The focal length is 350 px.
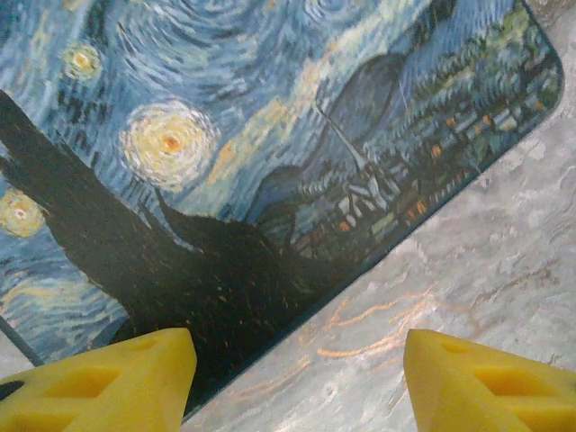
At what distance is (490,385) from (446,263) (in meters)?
0.124

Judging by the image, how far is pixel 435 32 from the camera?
0.336 feet

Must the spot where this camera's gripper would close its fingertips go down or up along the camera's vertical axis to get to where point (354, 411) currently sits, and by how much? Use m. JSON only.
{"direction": "down", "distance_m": 0.065}

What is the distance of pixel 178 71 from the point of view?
91mm

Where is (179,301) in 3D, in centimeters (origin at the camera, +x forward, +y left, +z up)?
(9.2, 2.9, -2.2)

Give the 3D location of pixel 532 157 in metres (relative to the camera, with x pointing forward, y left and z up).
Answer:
(0.193, -0.133, 0.032)

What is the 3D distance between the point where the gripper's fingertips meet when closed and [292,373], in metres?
0.092

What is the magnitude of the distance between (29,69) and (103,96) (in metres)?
0.018

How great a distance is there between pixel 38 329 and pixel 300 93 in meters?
0.091

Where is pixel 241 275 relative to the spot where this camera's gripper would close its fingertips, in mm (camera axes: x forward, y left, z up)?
(2, 15, 19)

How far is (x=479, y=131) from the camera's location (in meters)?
0.105

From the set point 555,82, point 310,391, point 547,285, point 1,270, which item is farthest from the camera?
point 547,285

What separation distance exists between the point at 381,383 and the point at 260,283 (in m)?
0.123

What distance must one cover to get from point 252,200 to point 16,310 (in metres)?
0.065

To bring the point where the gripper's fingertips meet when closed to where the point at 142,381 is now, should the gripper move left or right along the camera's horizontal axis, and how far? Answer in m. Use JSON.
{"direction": "left", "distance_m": 0.030}

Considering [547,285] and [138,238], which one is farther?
[547,285]

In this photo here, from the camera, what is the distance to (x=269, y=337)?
9.6 centimetres

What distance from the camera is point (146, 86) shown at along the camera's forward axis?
9.0cm

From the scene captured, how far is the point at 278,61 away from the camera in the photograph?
0.095 metres

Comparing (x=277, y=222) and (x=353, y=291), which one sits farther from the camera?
(x=353, y=291)

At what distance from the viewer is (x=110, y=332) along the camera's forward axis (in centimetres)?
8.9

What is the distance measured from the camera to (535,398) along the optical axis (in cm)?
5.8

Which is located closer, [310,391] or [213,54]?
[213,54]

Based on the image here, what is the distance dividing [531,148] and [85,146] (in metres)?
0.213

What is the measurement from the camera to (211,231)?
0.306 ft

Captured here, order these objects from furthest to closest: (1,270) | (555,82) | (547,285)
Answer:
(547,285)
(555,82)
(1,270)

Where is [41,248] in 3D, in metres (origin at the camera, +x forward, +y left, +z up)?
(0.087, 0.063, -0.008)
